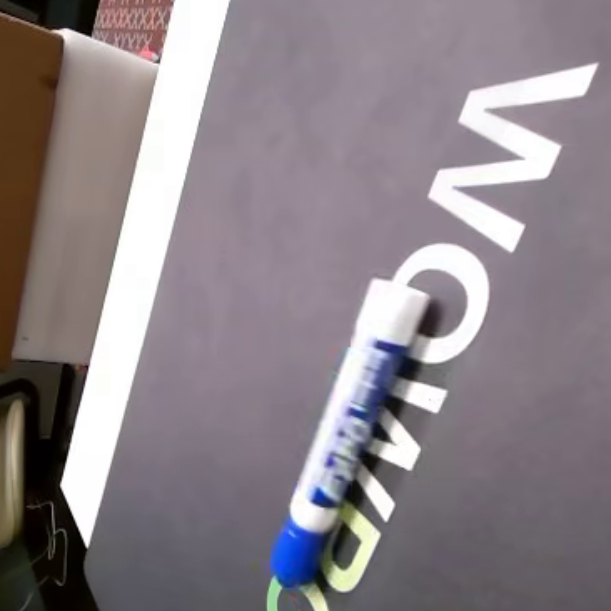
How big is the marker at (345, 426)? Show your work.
True size ≈ 12.1 cm
Edges: (282, 584), (402, 285)
Apparent size = sqrt((402 - 282)^2 + (584 - 285)^2) = 322 px
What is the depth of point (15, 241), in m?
0.723
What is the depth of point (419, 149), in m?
0.200
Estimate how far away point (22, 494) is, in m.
1.916
